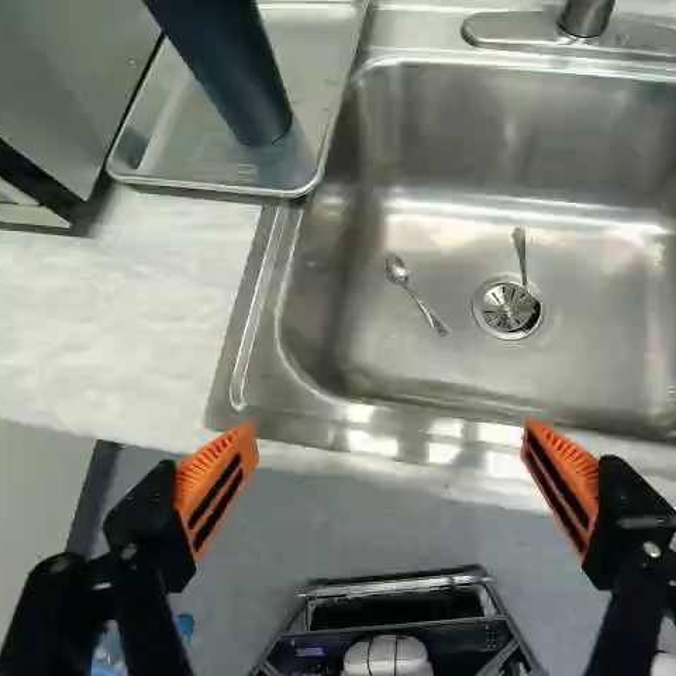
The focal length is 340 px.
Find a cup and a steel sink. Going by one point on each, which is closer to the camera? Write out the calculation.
Cup: at (237, 78), depth ≈ 28.8 cm
Steel sink: at (428, 358), depth ≈ 39.1 cm
Depths: 28.8 < 39.1
Answer: cup
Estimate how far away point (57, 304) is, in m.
0.346
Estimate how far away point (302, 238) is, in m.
0.360
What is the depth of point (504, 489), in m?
0.276
